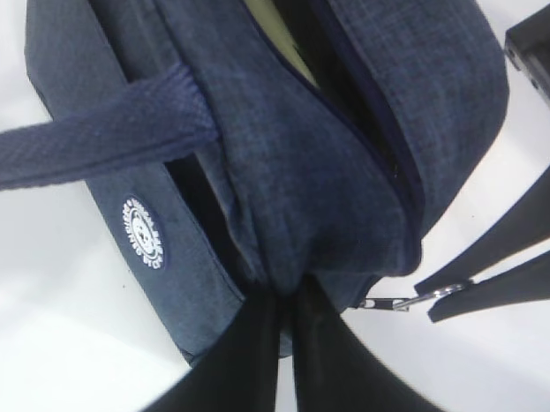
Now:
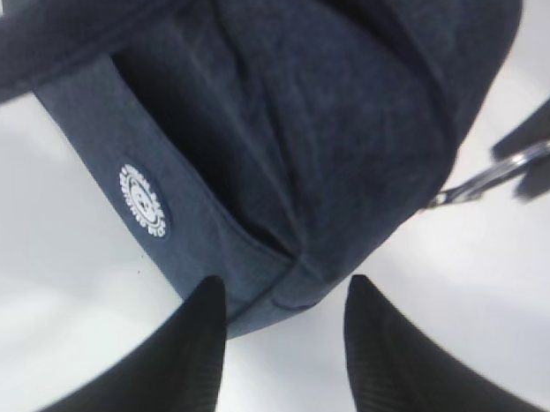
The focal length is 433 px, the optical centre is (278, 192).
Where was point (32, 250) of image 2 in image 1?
[22, 260]
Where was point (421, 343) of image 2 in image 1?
on the gripper
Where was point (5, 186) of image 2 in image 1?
[5, 195]
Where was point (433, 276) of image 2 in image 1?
[400, 325]
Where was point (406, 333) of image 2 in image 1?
on the gripper
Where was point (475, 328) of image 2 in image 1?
[435, 380]
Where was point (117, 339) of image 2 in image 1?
[94, 356]
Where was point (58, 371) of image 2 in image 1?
[33, 382]
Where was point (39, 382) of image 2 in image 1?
[13, 390]
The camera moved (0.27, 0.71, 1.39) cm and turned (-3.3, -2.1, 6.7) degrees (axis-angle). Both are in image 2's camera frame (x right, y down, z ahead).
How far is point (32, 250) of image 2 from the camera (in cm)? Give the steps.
Same point in image 1: (22, 260)
Lens distortion: small
Without the rotation = (22, 260) rotated by (3.3, 2.1, -6.7) degrees = (53, 261)
Shift in x = 53 - 32 = 21 px
Pixels from centre = 53 - 278 = -225 px
Depth = (focal length * move right - pixels from centre * move ahead) / shift = (433 * 0.27 - (-225) * 1.39) / 21 = (116.91 - (-312.75)) / 21 = 429.66 / 21 = 20.5 cm
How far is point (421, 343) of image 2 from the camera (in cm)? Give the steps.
Same point in image 1: it moves with the camera, so can't triangulate
Depth by eye ~ 8.3 cm
